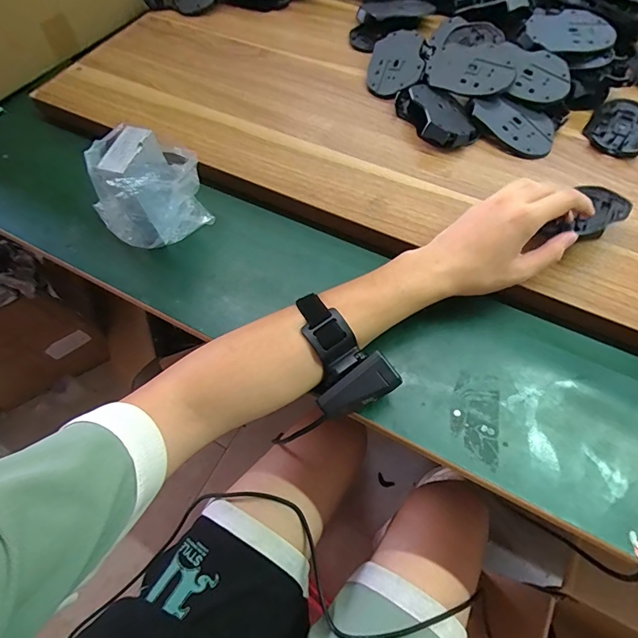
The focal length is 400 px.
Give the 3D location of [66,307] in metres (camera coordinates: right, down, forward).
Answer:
(-0.574, -0.027, 0.909)

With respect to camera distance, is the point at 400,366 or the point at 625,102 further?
the point at 625,102

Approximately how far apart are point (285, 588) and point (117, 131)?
0.507 metres

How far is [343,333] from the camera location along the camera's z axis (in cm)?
33.2

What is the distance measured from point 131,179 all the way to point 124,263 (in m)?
0.127

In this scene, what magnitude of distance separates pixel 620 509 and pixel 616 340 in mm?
150

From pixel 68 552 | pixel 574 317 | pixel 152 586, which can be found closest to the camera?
pixel 68 552

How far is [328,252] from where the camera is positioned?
45.2cm

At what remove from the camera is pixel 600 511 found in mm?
319

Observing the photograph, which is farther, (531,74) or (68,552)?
(531,74)

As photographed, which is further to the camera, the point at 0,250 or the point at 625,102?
the point at 0,250

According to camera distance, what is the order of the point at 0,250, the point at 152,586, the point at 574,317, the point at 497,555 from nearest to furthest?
1. the point at 574,317
2. the point at 152,586
3. the point at 0,250
4. the point at 497,555

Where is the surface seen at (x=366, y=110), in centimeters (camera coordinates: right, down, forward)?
(6.4, -28.0, 53.6)

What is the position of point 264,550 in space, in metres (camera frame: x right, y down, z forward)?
(-0.059, 0.252, 0.434)

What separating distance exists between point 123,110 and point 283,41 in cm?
28.6

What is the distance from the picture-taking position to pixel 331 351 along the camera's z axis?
0.335 meters

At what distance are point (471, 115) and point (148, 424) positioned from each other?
1.639 ft

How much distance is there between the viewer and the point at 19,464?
9.22 inches

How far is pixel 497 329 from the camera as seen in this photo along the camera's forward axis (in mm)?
398

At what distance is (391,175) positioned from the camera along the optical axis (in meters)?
0.467

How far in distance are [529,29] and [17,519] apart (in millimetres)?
723

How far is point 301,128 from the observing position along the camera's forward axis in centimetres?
50.7

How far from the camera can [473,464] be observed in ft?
1.114
